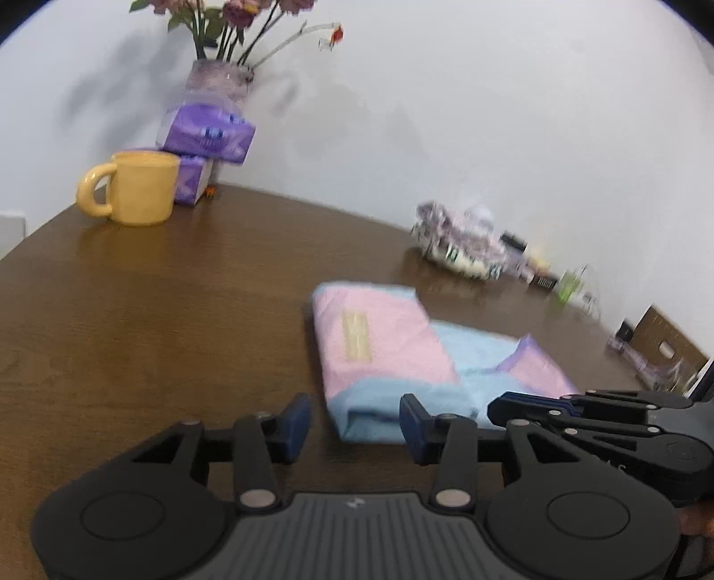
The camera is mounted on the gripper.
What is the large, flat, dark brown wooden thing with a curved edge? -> A table
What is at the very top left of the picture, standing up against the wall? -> Flowers in a vase
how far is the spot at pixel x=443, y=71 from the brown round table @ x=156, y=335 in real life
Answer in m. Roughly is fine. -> They're about 0.79m apart.
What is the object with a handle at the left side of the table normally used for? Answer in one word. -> Drinking
